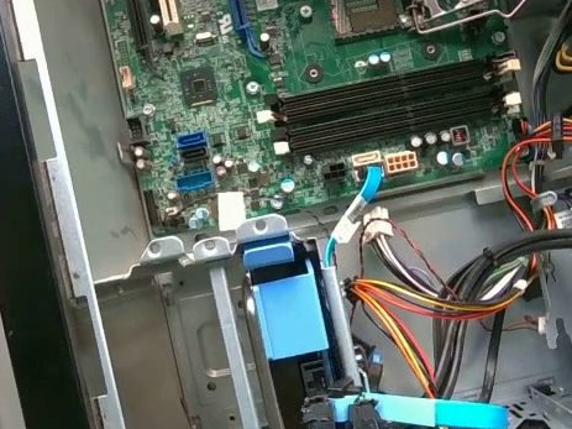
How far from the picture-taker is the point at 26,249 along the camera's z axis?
0.149 meters

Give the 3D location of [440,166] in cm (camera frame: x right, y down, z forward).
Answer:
(9.6, -3.0, 30.4)

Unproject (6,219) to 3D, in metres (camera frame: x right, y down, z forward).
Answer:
(-0.084, 0.002, 0.149)

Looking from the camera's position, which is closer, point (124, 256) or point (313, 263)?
point (313, 263)

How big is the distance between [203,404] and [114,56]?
0.228 m

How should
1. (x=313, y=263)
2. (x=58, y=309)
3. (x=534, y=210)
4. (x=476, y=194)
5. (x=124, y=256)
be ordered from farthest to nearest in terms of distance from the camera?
(x=476, y=194), (x=534, y=210), (x=124, y=256), (x=313, y=263), (x=58, y=309)

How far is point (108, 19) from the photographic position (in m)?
0.317

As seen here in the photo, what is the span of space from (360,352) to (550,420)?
115 mm

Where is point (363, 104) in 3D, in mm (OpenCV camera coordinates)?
(48, -67, 303)

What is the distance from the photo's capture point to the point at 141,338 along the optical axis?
0.260m

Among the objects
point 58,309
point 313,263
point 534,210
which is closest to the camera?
point 58,309

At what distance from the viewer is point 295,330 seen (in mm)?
161

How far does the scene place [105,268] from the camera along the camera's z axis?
0.232 meters

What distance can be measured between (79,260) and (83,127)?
0.373 feet

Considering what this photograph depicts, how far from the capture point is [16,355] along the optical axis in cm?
14.6

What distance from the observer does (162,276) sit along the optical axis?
31.7 cm

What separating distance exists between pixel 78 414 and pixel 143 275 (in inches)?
2.12

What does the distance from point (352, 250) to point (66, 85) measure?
0.603 feet

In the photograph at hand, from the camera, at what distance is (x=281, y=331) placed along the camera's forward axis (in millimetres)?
162

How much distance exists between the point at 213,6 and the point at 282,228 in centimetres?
20.8

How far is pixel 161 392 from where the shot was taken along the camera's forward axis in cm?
26.8

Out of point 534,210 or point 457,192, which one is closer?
point 534,210
